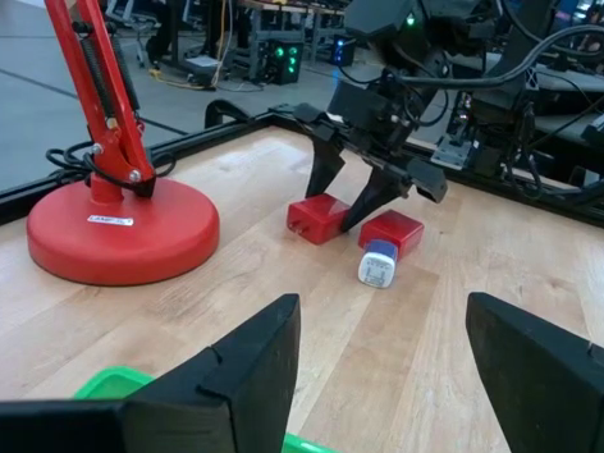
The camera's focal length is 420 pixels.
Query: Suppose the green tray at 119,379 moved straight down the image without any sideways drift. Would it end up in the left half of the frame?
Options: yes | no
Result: yes
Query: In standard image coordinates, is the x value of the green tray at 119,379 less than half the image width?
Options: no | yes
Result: yes
